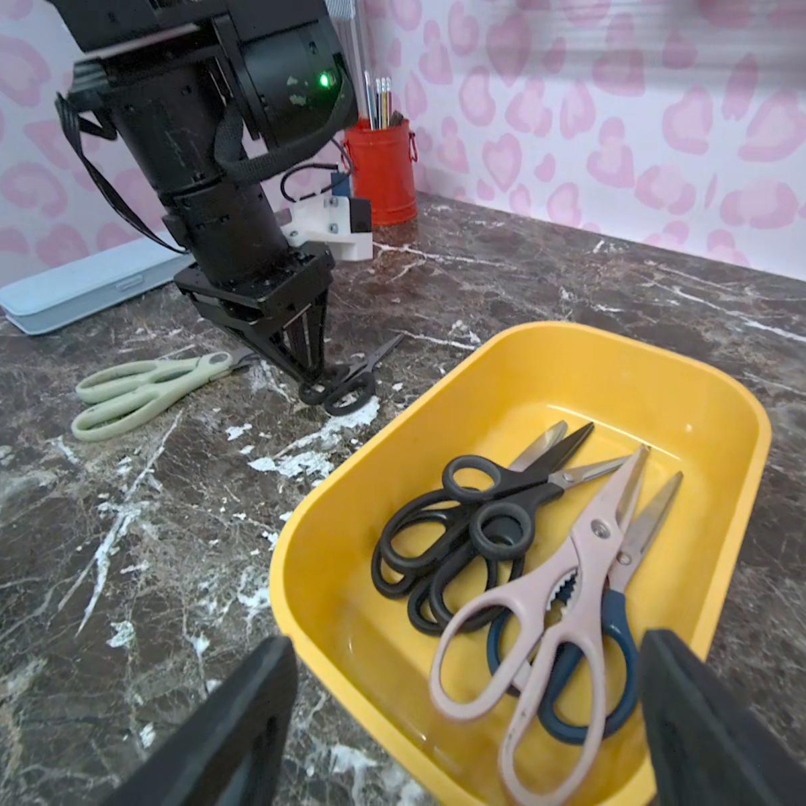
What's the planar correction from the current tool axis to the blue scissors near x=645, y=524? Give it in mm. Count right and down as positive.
(104, 83)
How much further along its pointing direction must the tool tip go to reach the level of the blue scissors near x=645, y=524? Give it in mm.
139
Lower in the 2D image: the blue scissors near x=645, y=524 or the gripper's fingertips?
the gripper's fingertips
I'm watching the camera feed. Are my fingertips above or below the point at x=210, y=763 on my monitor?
above
